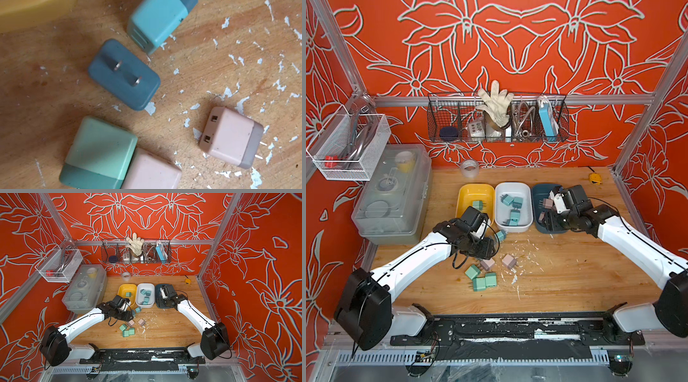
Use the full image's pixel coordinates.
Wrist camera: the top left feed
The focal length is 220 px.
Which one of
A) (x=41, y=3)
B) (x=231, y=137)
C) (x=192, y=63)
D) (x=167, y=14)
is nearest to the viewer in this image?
(x=41, y=3)

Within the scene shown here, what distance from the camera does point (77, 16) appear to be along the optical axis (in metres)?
0.178

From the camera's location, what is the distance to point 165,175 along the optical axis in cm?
16.0

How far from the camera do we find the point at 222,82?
0.656 ft

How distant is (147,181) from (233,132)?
0.263 feet

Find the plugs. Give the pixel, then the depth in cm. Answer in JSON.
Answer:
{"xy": [230, 136], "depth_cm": 17.2}

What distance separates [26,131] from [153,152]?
0.095 m

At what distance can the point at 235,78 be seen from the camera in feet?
0.664

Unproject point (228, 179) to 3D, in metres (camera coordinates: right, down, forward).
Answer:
(0.078, 0.080, 0.199)

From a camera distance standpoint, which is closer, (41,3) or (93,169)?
(41,3)

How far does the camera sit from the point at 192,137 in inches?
7.60

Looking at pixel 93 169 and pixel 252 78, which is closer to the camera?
pixel 93 169

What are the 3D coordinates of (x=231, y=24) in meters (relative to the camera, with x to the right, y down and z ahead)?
(0.078, -0.061, 0.203)

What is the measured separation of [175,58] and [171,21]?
0.046 m

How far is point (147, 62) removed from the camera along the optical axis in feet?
0.613

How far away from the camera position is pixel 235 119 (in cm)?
17.3

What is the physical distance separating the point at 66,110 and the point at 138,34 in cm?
7.6

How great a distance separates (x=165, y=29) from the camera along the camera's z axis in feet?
0.489
